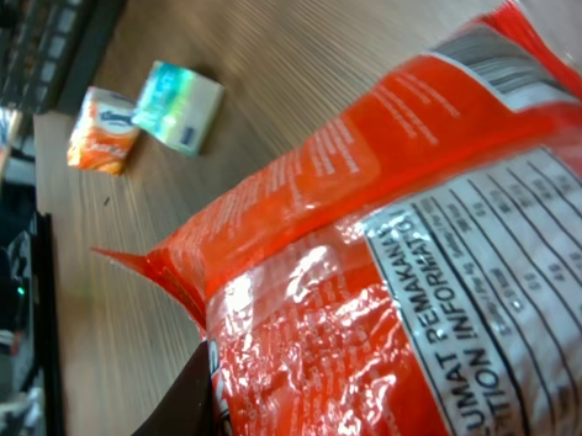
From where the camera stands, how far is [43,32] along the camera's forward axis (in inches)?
18.25

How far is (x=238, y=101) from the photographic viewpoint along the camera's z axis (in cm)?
25.1

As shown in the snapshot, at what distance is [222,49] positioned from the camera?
0.278 m

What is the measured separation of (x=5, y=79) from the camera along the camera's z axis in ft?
1.560

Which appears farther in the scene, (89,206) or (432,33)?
(89,206)

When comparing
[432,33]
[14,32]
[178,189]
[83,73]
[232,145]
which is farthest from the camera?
[83,73]

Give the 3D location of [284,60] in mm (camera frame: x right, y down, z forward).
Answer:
(-4, -89, 226)

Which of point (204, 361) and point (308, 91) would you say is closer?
point (204, 361)

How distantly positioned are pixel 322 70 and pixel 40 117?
0.760 meters

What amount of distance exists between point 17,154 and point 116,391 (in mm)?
2070

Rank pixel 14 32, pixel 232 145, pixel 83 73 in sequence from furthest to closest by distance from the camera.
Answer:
pixel 83 73, pixel 14 32, pixel 232 145

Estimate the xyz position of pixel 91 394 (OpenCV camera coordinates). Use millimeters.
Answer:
(-175, 156, 337)

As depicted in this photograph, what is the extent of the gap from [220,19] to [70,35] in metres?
0.307

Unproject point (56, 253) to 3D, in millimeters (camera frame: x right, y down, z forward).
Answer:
(-308, 46, 500)

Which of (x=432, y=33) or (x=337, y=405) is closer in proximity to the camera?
(x=337, y=405)

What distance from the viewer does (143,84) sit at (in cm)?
37.5

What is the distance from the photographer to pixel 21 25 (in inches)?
17.59

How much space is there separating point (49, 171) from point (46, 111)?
11.2cm

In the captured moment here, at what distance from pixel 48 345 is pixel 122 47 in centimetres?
35.0

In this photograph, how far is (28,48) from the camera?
46.6 cm

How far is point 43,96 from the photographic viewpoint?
20.30 inches

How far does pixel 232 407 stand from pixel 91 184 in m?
0.436

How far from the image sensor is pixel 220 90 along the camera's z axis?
0.867ft
